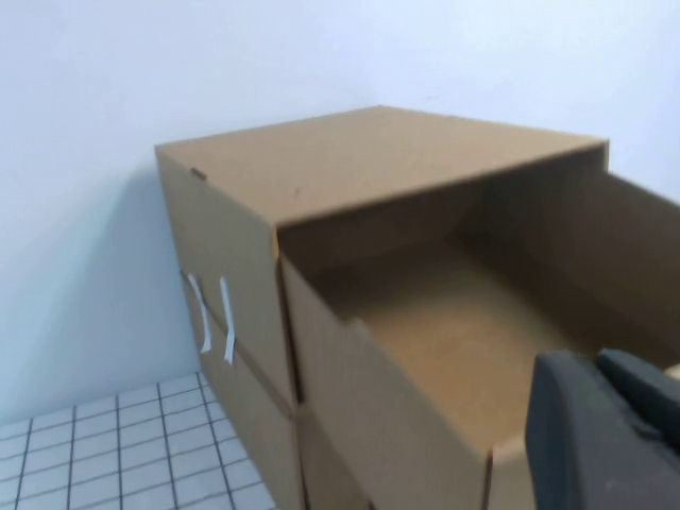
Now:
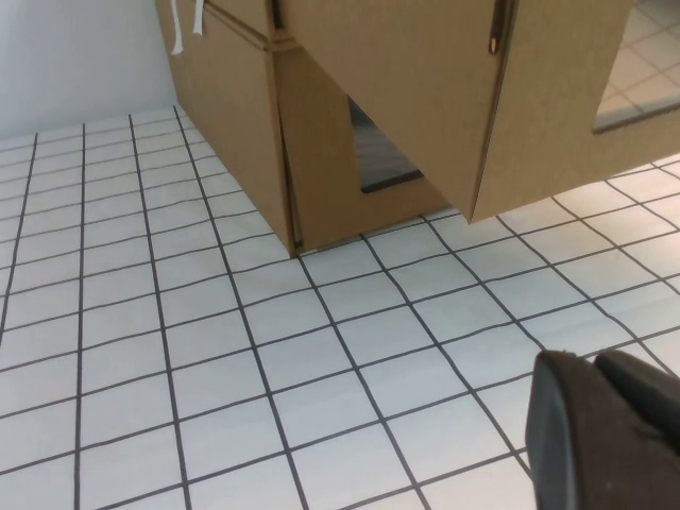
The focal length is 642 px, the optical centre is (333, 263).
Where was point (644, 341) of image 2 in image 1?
out of view
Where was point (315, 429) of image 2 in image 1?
out of view
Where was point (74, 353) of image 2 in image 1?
out of view
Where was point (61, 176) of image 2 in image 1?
[100, 462]
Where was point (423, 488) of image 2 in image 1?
out of view
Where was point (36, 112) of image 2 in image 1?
[76, 389]
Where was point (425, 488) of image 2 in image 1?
out of view
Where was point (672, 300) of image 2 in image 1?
out of view
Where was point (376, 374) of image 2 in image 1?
out of view
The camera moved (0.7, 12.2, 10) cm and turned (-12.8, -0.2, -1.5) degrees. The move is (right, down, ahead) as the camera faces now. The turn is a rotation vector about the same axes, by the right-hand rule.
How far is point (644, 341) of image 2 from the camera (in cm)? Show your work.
Match in image 1: out of view, so can't triangulate
Depth by eye ~ 34.6 cm
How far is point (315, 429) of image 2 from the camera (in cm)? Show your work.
Match in image 1: out of view, so can't triangulate
Depth by eye ~ 31.2 cm
